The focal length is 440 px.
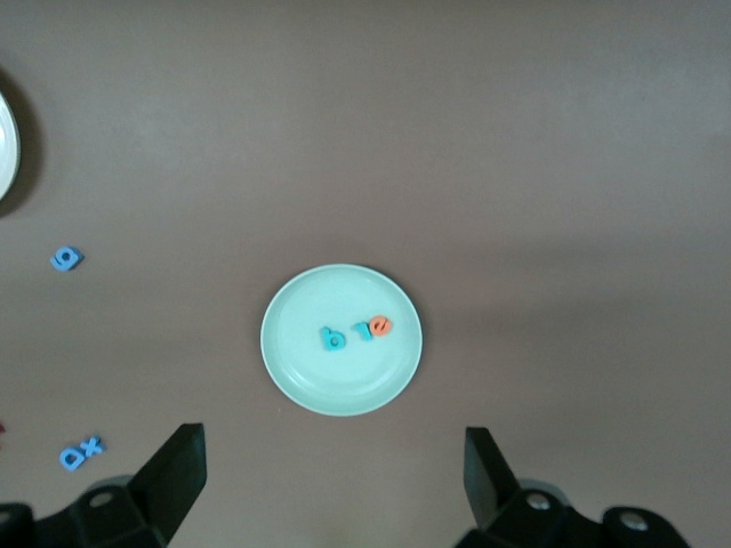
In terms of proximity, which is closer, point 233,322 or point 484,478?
point 484,478

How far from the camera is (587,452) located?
0.607m

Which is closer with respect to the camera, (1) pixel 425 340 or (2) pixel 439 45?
(2) pixel 439 45

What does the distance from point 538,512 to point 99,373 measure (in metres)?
0.626

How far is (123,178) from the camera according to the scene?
0.523 meters

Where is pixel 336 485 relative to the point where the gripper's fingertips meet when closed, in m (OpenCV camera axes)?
(-0.034, 0.236, 0.456)

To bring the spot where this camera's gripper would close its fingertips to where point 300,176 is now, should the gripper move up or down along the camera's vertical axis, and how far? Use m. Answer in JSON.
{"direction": "up", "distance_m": 0.177}

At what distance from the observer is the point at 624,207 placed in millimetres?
530

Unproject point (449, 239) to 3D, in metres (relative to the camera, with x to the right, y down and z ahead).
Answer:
(0.099, -0.045, 0.539)

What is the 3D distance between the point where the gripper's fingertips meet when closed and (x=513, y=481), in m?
0.069

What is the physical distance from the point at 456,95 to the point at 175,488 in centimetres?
48.6

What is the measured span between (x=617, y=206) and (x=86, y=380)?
714 millimetres

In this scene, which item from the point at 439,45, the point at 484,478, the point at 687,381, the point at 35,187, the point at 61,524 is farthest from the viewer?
the point at 687,381

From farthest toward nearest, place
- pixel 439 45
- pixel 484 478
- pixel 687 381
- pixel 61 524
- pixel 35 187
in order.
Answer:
pixel 687 381 > pixel 35 187 > pixel 439 45 > pixel 484 478 > pixel 61 524

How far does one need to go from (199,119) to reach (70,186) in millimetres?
179

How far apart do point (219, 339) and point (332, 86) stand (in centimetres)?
34.1

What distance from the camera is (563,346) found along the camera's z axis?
0.571 meters

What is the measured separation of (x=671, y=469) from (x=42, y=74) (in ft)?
3.098

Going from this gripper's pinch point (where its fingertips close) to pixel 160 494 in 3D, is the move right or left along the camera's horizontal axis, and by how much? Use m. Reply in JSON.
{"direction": "left", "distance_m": 0.045}

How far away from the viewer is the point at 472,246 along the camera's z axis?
541mm

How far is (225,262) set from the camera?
1.791 ft

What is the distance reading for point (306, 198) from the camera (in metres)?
0.528

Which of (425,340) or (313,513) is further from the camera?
(313,513)

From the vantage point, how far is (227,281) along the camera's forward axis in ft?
1.809

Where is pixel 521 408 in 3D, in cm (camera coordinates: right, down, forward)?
(20.5, 17.8, 59.1)

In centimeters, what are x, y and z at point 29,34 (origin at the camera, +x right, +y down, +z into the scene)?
(-37.6, -26.7, 48.7)

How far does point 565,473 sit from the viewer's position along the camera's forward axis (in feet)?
2.016
